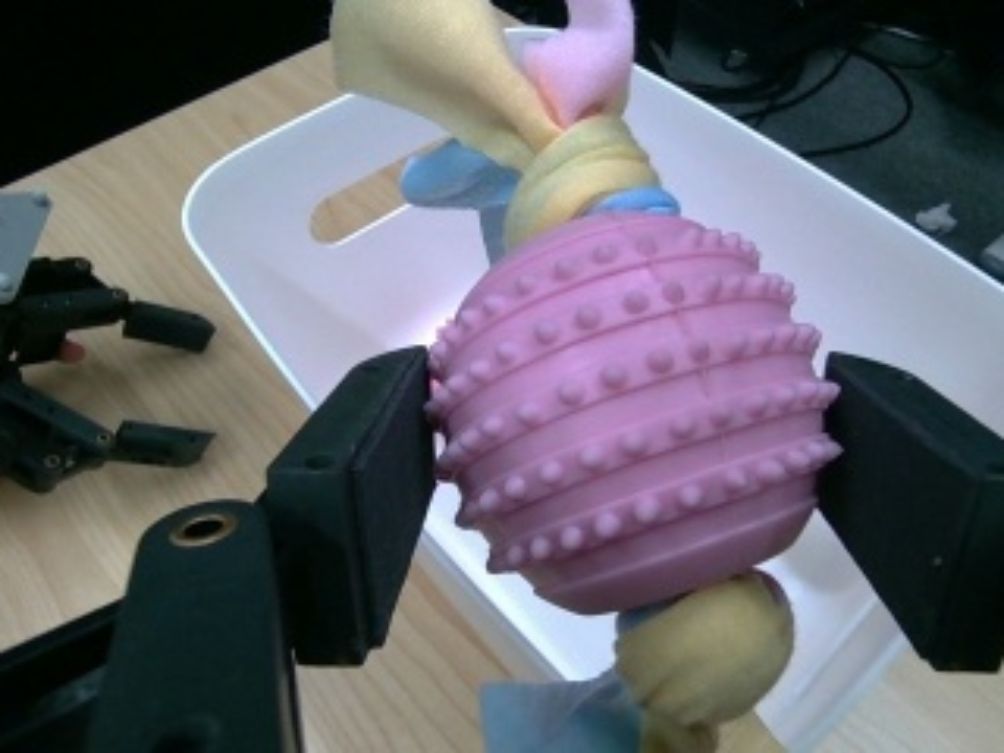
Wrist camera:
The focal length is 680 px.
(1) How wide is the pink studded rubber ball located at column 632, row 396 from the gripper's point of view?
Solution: ~5.3 centimeters
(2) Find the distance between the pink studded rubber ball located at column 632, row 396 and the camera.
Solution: ~7.9 centimeters
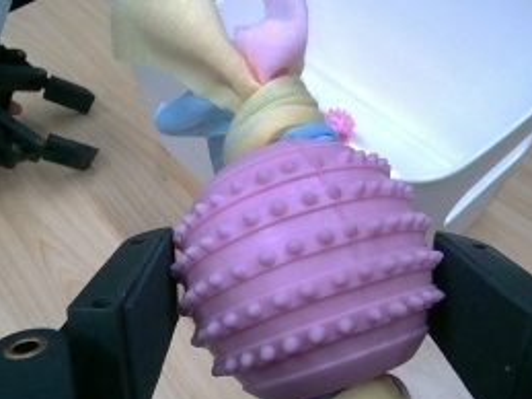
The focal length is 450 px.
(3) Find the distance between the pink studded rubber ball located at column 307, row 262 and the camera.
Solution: ~7.8 centimeters
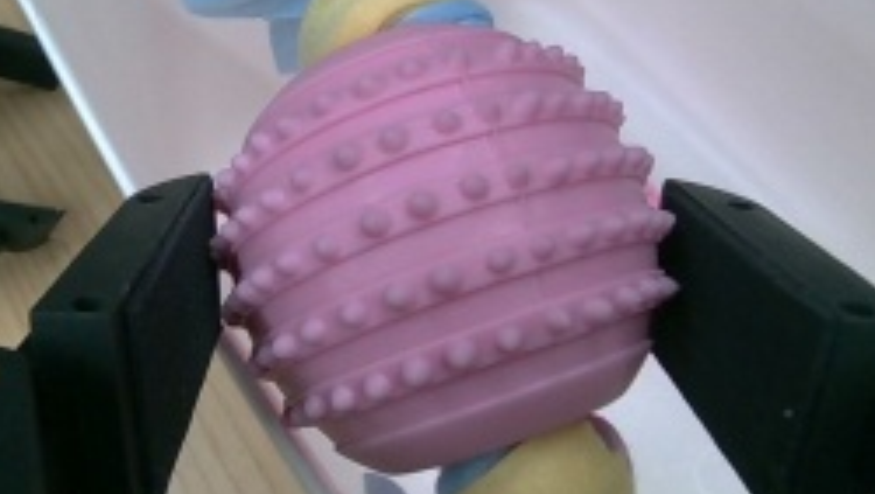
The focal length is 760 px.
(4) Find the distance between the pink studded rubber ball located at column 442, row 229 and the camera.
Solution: ~7.9 centimeters
